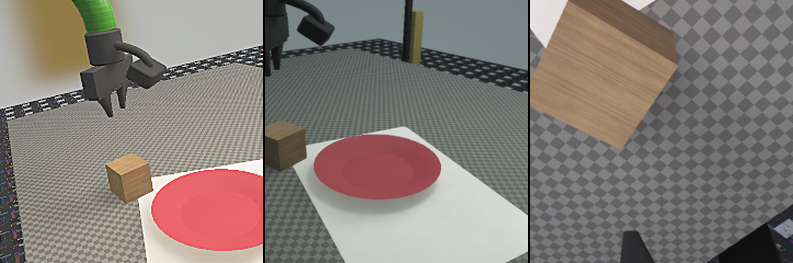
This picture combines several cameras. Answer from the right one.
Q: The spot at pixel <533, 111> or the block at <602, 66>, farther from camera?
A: The spot at pixel <533, 111>, by depth.
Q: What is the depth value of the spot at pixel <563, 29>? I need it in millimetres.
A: About 168mm from the camera.
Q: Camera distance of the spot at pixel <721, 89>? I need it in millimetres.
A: The spot at pixel <721, 89> sits about 256mm away.
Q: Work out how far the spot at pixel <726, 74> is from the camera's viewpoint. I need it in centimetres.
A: Roughly 24.9cm.
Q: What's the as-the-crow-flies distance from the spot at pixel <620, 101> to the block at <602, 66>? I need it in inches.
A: Just about 0.9in.
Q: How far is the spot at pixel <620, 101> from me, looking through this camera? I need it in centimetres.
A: Estimated at 18.9cm.
